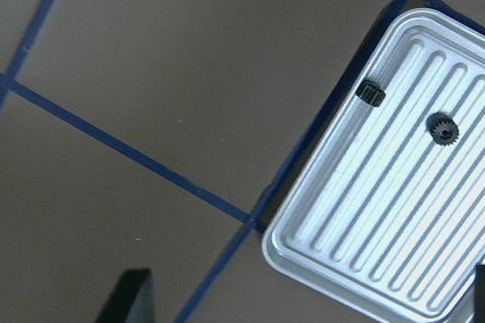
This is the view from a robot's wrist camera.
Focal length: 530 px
Question: How far sideways must you move the gripper to be aligned with the small black toothed bearing gear @ (442, 127)?
Answer: right: 12.3 centimeters

Question: How far is the small black toothed bearing gear @ (442, 127) in front of your fingers, counting only the gripper's forward direction?
Answer: 26.1 centimeters

